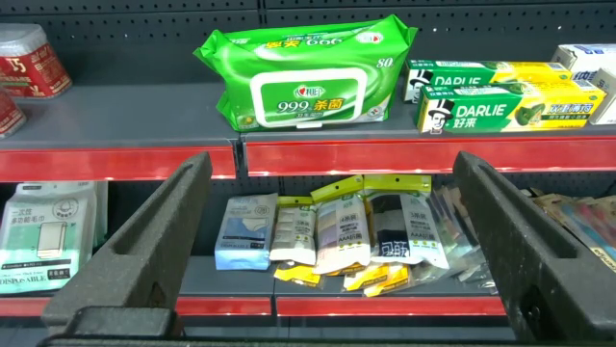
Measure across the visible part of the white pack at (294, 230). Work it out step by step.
Real span ≈ 9.0 cm
Endpoints: (274, 230), (314, 230)
Span in pixels = 314 − 274 = 40 px
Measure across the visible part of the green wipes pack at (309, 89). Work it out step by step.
Real span ≈ 10.0 cm
Endpoints: (304, 27), (313, 126)
Span in pixels = √((313 − 304)² + (126 − 27)²) = 99 px
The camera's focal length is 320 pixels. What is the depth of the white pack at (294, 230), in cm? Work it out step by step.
Depth = focal length × real span ÷ span in pixels = 320 × 9.0 ÷ 40 = 72.0 cm
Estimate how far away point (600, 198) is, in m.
0.84
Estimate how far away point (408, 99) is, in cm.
39.0
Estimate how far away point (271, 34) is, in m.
0.32
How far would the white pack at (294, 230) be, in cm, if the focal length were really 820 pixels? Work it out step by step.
Depth = focal length × real span ÷ span in pixels = 820 × 9.0 ÷ 40 = 184.5 cm
